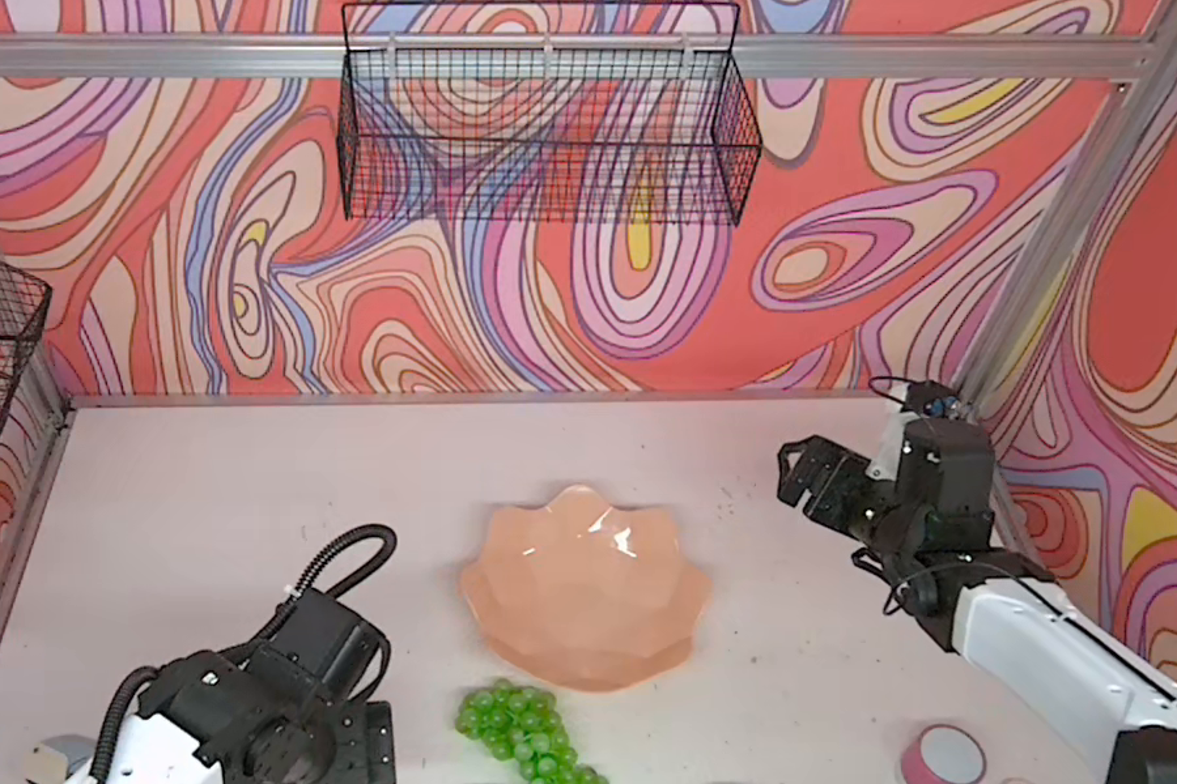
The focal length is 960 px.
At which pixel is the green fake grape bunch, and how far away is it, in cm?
(525, 725), 90.0 cm
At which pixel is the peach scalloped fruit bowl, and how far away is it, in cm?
(590, 595), 103.3 cm
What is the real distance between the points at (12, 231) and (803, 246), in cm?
90.1
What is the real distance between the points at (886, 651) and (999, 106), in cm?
57.9
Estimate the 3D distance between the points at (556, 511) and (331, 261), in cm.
39.5
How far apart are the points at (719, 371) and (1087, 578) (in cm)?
47.2
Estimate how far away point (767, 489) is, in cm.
115.3
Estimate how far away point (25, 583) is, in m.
1.053
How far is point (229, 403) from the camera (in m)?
1.281
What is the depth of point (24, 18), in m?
0.904
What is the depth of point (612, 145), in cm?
102.9
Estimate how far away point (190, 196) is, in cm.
105.9
